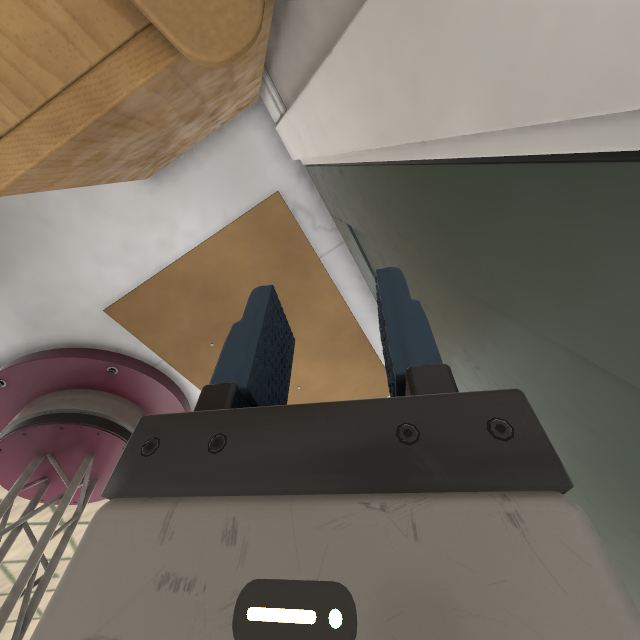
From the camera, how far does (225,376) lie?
0.088 meters

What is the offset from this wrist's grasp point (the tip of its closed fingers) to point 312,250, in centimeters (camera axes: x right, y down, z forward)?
(-2.6, -18.8, 64.9)

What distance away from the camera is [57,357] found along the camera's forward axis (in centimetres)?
72.2

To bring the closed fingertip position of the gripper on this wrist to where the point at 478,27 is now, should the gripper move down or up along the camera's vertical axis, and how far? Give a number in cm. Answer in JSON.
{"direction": "up", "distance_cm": 10.4}

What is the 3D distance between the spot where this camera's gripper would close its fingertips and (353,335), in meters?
0.826

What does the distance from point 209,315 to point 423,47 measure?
30.30 inches

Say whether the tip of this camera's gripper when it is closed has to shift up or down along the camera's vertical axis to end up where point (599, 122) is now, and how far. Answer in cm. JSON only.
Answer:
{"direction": "up", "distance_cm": 6.7}

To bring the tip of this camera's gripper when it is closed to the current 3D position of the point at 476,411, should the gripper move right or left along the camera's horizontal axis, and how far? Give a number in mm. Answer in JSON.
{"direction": "right", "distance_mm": 28}

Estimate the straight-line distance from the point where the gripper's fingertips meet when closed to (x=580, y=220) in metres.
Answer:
0.125

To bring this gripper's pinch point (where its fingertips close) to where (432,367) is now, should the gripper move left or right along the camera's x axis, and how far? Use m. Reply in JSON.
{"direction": "right", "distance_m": 0.025}

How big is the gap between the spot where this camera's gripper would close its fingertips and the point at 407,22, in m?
0.141

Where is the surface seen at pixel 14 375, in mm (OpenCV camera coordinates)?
(-780, 142, 718)

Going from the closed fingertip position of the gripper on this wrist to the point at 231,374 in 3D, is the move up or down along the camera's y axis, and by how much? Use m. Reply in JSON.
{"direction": "down", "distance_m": 0.022}

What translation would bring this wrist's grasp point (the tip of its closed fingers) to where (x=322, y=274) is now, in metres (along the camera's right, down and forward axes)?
(0.002, -0.128, 0.689)

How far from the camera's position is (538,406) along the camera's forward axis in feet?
0.990

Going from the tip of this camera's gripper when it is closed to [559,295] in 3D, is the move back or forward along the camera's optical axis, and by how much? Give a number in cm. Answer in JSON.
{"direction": "forward", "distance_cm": 4.1}

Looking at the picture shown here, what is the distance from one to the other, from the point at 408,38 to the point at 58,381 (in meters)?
1.009

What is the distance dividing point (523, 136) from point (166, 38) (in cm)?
26.9

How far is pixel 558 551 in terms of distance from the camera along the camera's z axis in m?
0.042

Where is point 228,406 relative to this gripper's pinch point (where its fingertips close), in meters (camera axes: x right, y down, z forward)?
(-0.031, 0.030, -0.051)
